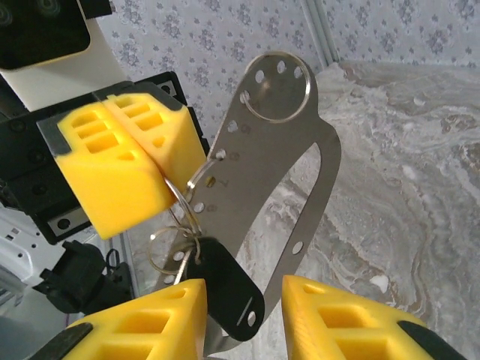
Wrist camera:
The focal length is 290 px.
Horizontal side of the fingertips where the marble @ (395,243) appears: right
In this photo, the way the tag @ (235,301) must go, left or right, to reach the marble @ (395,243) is right.
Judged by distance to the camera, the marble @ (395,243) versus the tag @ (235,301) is farther.
